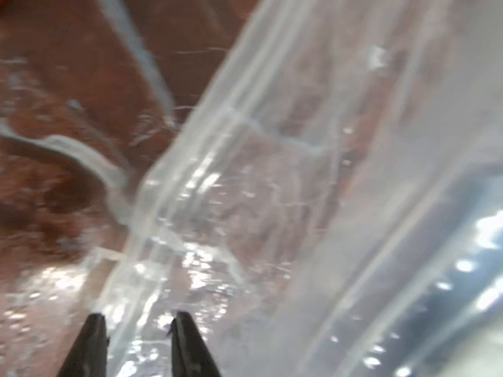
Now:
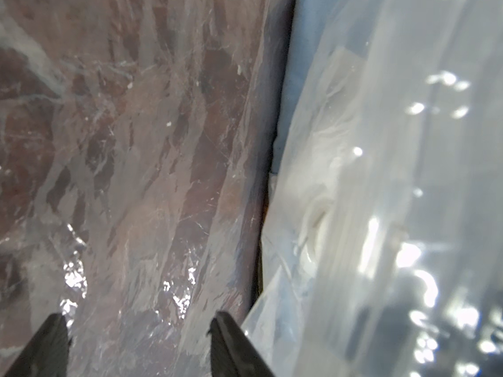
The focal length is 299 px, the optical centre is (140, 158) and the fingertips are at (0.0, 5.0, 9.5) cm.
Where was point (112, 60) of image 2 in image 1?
[278, 262]
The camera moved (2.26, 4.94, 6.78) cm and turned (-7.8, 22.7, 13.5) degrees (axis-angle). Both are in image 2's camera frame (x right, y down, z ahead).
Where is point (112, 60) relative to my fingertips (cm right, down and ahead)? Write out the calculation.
Match in image 1: (278, 262)
Lens distortion: small, but non-square pixels can throw off triangulation
Estimated depth ~ 10.5 cm
Right of the camera ~ -1.0 cm
Down from the camera ~ -3.2 cm
From the fingertips = (right, down, depth) - fingertips = (-1.0, -3.2, 10.5) - (0.0, 5.0, 9.5) = (-1.0, -8.2, 1.0) cm
Would closing now pinch that exact spot? no
